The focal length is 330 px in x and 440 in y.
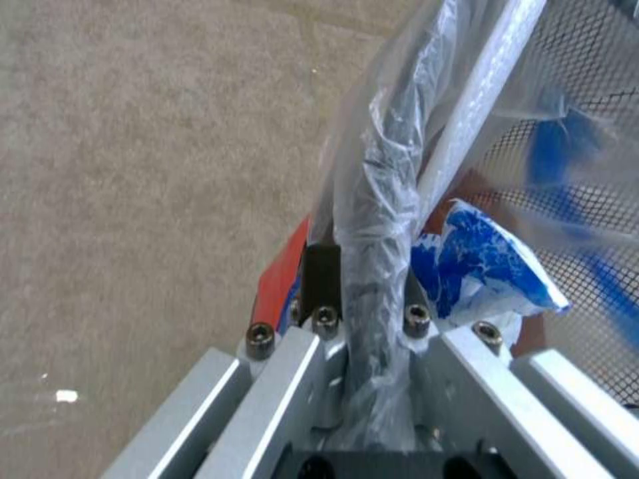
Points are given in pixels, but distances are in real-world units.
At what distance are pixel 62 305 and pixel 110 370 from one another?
87 millimetres

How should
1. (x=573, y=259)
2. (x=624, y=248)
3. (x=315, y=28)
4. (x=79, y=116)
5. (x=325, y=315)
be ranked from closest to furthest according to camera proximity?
1. (x=325, y=315)
2. (x=624, y=248)
3. (x=573, y=259)
4. (x=79, y=116)
5. (x=315, y=28)

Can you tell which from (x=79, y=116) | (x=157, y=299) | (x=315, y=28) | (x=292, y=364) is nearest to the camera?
(x=292, y=364)

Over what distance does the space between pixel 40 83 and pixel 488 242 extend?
632 mm

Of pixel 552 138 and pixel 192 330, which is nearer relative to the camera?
pixel 552 138

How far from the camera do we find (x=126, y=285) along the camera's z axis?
425 mm

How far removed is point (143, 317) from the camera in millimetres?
417

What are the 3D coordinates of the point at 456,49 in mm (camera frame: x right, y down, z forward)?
(58, -59, 135)

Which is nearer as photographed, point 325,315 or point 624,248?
point 325,315

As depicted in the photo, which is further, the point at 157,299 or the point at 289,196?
the point at 289,196

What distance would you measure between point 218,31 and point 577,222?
0.659 metres

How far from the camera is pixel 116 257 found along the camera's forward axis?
1.423 feet

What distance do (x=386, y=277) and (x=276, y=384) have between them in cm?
4.9

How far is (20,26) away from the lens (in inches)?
19.98

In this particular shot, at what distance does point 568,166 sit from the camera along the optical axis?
21.4cm

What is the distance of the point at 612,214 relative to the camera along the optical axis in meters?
0.206

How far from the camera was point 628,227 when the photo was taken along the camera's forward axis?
20.0 centimetres

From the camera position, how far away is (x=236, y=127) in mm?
584

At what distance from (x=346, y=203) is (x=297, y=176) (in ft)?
1.541

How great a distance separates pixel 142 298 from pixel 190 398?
404 mm

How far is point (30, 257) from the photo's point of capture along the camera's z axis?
0.401 m

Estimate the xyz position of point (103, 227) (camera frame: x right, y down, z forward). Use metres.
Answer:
(-0.295, -0.011, 0.442)

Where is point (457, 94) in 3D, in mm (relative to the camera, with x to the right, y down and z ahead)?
(60, -46, 140)
